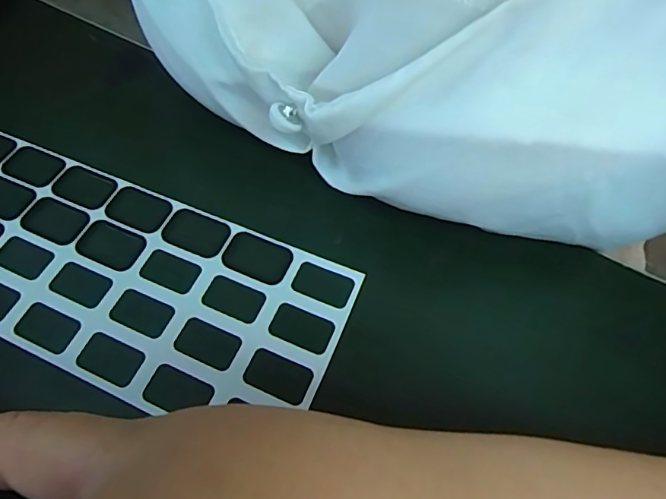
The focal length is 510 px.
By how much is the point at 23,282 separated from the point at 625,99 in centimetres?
19.3

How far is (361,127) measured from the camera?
0.516ft

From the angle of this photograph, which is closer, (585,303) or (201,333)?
(201,333)

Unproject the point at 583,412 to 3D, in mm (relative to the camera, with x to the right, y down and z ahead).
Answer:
(93, 61, 203)

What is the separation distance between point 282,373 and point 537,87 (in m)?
0.111

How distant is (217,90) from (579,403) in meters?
0.179

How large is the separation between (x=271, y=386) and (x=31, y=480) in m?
0.077

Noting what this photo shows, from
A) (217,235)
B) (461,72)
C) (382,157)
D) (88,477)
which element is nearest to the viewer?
(88,477)

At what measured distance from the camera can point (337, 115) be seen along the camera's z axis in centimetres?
15.6

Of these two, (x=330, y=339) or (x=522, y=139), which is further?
(x=330, y=339)

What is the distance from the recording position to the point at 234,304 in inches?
7.06

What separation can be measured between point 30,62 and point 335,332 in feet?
0.694

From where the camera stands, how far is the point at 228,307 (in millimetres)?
179

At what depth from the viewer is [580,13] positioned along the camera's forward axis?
4.88 inches

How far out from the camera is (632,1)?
0.121 meters

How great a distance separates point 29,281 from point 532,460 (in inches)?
6.57

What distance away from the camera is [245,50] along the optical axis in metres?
0.162

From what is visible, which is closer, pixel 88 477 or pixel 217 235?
pixel 88 477

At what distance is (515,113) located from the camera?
138mm

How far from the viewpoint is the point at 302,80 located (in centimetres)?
17.7

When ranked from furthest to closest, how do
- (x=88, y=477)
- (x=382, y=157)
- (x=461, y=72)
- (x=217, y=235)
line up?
(x=217, y=235) → (x=382, y=157) → (x=461, y=72) → (x=88, y=477)

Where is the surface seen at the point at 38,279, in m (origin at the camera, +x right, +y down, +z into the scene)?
(-0.107, 0.011, 0.176)

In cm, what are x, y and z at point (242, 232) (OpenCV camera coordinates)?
(-3.5, -0.6, 19.3)
